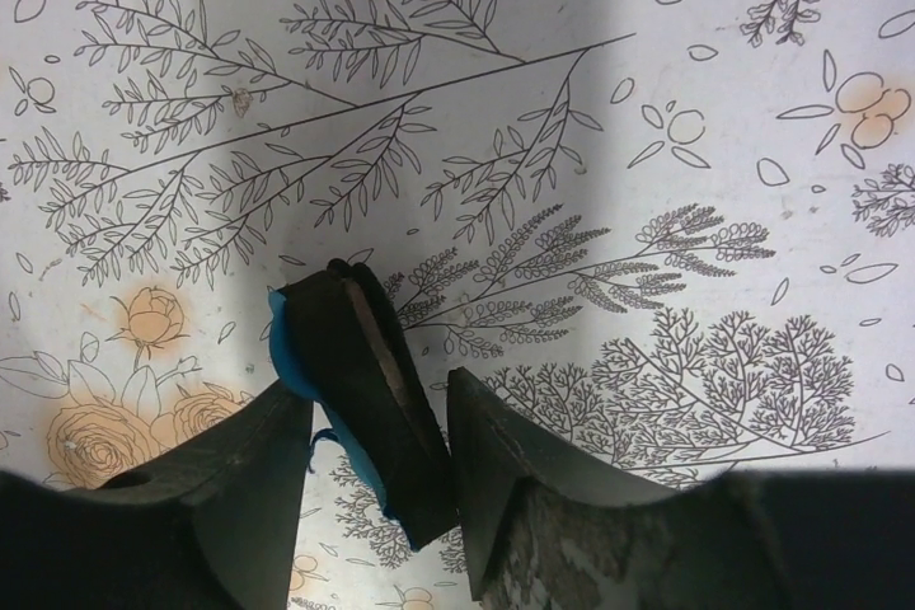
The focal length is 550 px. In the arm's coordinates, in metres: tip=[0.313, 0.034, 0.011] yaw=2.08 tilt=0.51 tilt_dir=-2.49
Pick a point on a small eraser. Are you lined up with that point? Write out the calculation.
Small eraser: pixel (359, 356)
Going straight down, the gripper lands at: (377, 375)
Gap right in the image: about -0.002 m
Gap up in the image: about 0.016 m
Image right, in the arm's axes = (cos(yaw), sin(yaw)) = (cos(2.08), sin(2.08)) = (-0.487, 0.873)
Image up, in the arm's axes = (-sin(yaw), cos(yaw)) = (-0.873, -0.487)
Move = gap right * image right + gap up * image up = -0.002 * (-0.487, 0.873) + 0.016 * (-0.873, -0.487) = (-0.013, -0.010) m
Goal = tip + move = (0.313, 0.034) + (-0.013, -0.010) = (0.300, 0.024) m
Length of the move = sqrt((-0.013)^2 + (-0.010)^2) = 0.016 m
Lined up (within 0.02 m)? 0.016 < 0.02, so yes
